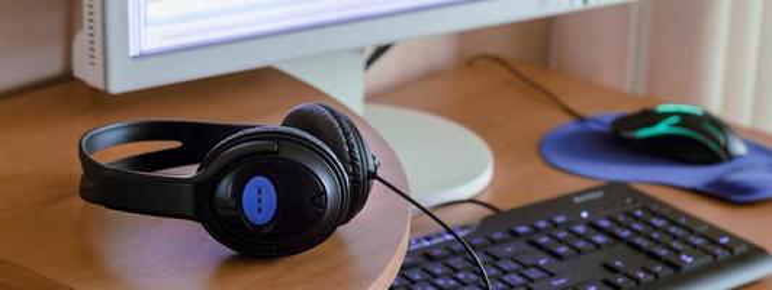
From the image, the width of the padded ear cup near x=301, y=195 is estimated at 0.08 m.
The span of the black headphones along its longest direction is 0.18 m.
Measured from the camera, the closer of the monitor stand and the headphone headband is the headphone headband.
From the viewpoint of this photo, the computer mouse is 1.82 m away.
